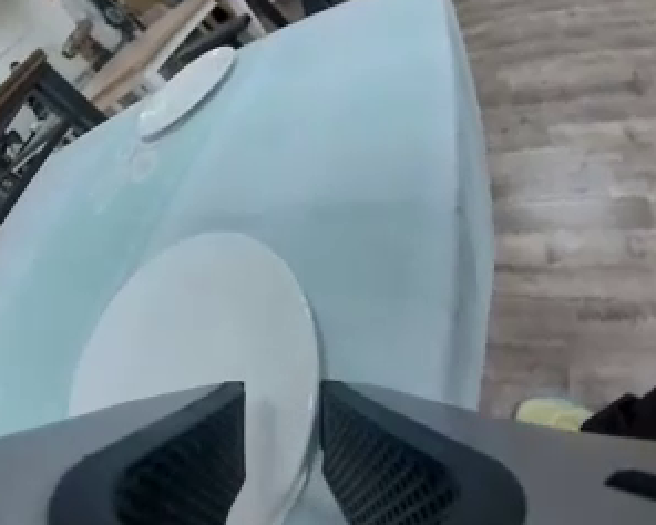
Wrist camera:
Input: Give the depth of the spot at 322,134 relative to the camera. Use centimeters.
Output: 18.6 centimeters
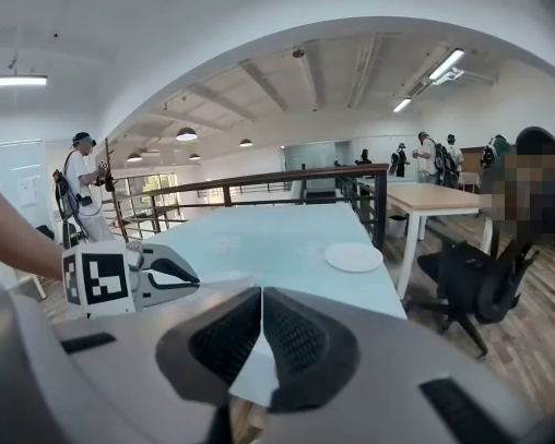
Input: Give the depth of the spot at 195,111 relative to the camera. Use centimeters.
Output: 443.4 centimeters
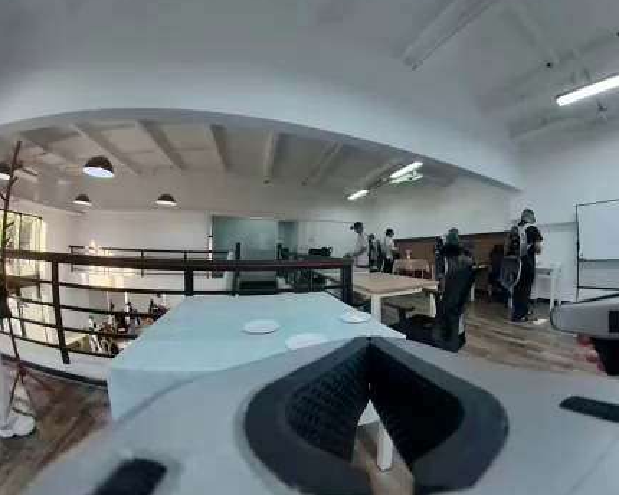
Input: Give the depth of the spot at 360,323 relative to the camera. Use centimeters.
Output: 95.6 centimeters
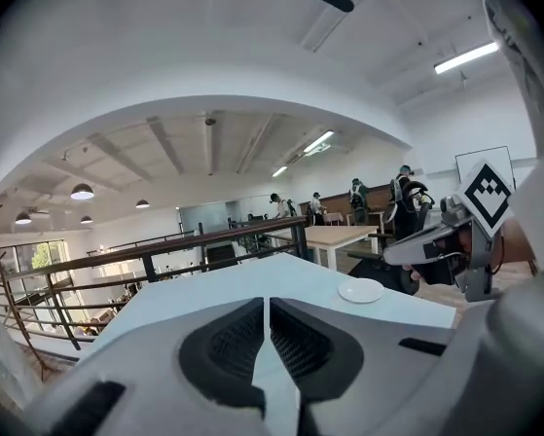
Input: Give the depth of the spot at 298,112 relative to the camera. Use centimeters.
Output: 142.4 centimeters
